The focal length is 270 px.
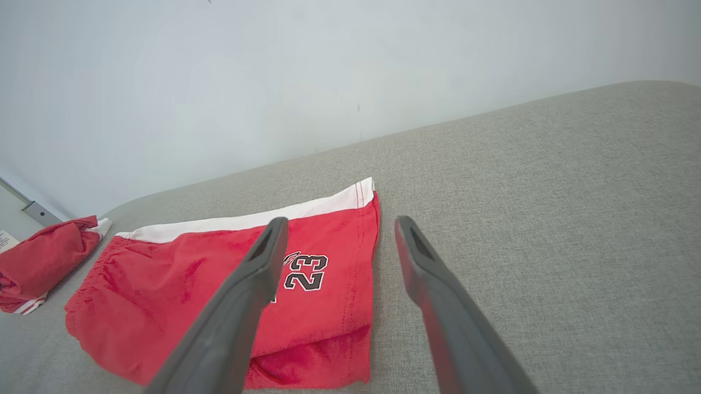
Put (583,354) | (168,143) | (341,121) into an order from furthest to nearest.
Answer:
(168,143)
(341,121)
(583,354)

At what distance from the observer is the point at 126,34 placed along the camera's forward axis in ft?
1.574

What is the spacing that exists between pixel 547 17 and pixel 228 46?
20.88 inches

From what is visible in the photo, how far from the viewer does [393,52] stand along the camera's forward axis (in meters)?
0.455

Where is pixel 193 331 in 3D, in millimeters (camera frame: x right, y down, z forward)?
(-36, 32, 62)

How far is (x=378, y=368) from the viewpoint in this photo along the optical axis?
0.167m

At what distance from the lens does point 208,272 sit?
0.243 meters

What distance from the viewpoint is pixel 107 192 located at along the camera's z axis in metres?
0.757

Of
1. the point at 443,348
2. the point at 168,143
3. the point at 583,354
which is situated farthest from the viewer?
the point at 168,143

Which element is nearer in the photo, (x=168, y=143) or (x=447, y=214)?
(x=447, y=214)

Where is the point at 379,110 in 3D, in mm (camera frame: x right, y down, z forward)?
(62, -166, 523)

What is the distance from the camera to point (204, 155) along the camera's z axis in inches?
24.99

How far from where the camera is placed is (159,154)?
64.9cm

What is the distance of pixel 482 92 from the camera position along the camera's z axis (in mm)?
478

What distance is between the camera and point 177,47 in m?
0.486

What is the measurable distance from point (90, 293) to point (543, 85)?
27.07 inches

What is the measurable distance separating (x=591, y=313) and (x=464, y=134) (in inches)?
9.02

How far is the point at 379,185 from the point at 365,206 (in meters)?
0.049

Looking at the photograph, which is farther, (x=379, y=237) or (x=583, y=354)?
(x=379, y=237)

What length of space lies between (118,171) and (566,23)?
102.7 cm

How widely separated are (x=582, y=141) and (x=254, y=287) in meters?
0.324

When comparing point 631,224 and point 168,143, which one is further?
point 168,143

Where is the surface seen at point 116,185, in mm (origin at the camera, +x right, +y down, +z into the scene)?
(-651, -27, 736)
